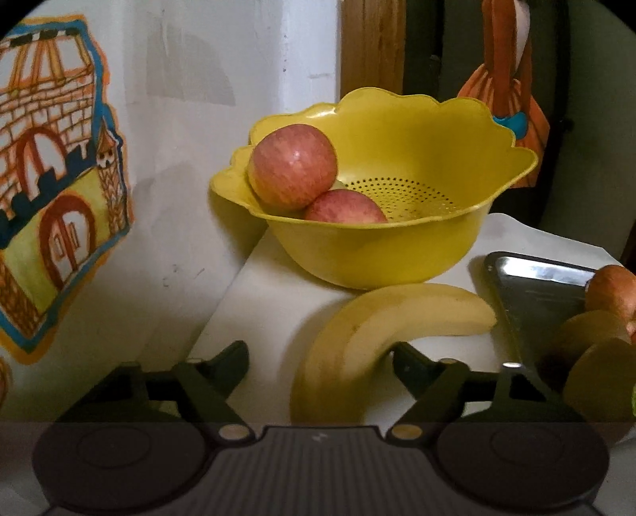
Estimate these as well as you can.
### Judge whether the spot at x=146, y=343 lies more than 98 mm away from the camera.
yes

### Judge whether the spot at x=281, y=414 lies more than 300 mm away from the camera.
no

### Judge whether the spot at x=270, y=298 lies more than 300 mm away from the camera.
no

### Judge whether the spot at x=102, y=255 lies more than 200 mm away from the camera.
no

